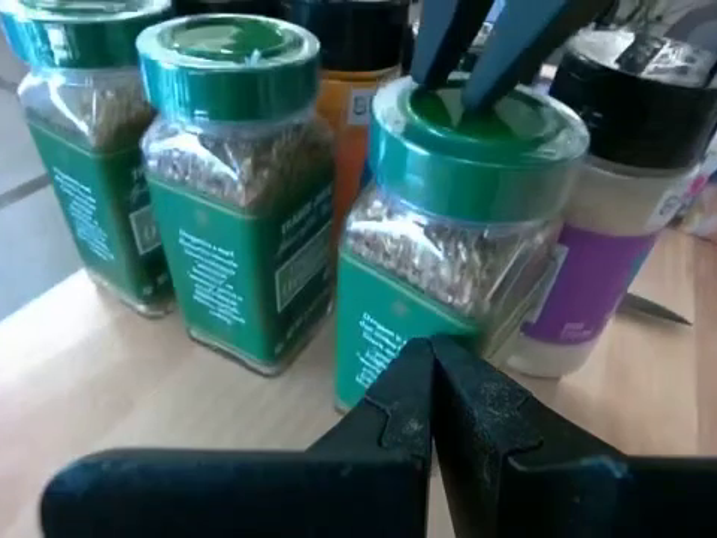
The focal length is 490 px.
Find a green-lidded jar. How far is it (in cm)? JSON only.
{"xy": [238, 144], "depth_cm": 11.6}
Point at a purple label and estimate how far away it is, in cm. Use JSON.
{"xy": [601, 259], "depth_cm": 14.2}
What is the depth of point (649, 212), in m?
0.131
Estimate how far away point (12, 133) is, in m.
1.941
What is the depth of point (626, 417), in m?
0.224
